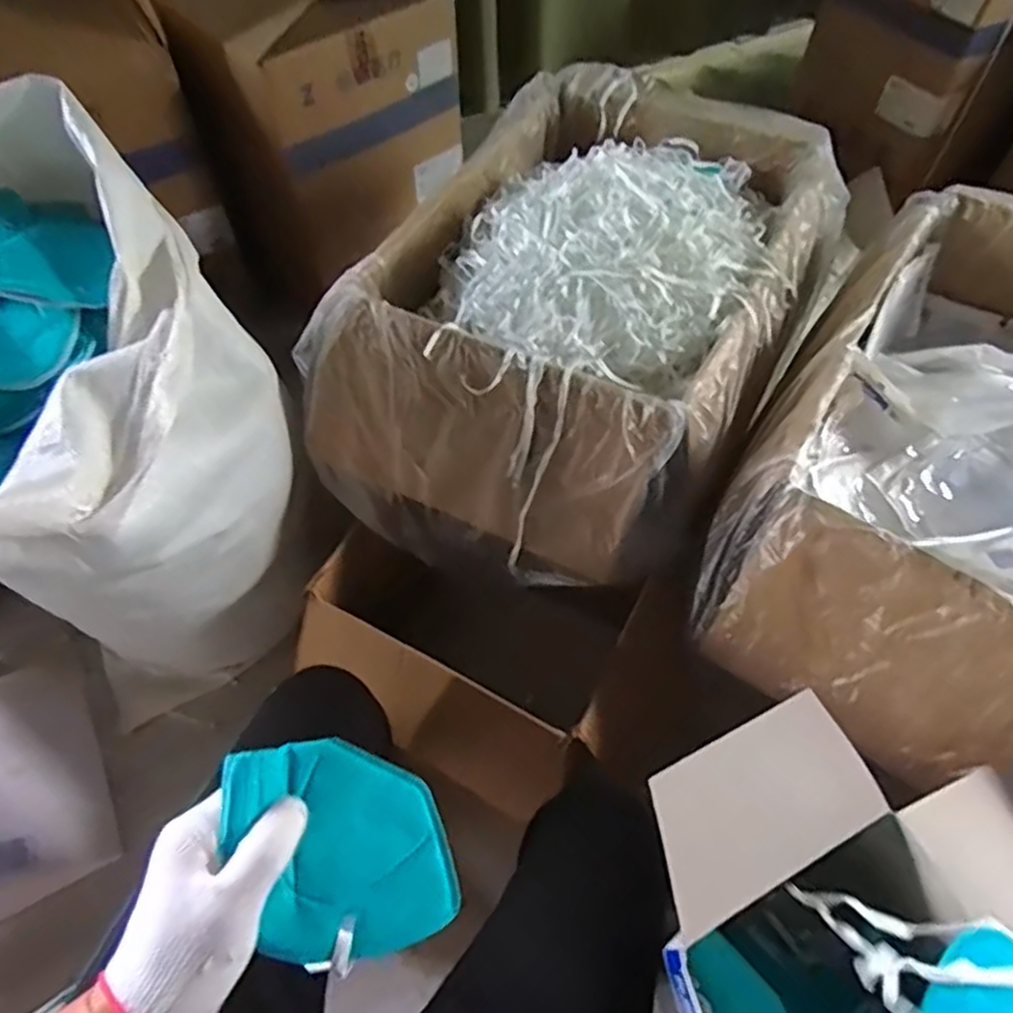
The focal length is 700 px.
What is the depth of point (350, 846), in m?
0.36
